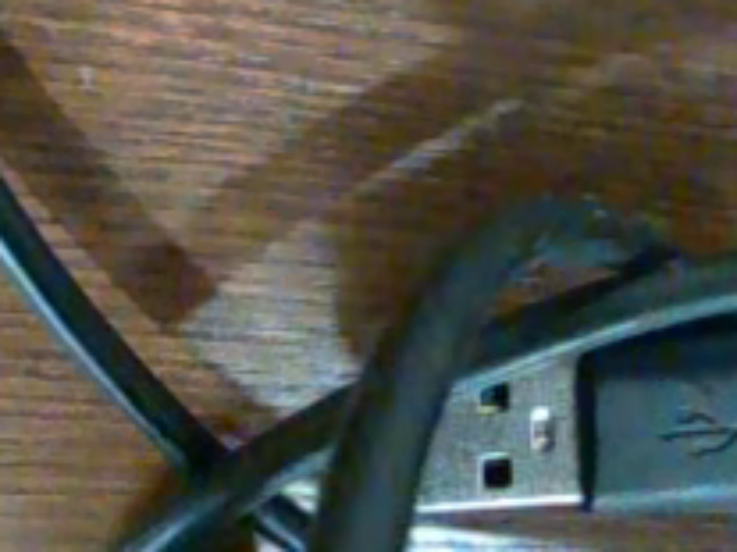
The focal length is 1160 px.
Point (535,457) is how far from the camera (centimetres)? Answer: Approximately 9.2 cm.
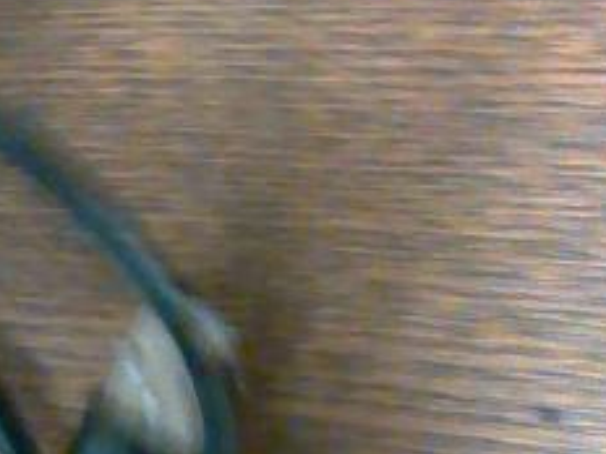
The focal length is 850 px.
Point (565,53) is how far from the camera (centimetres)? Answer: Approximately 10.2 cm.
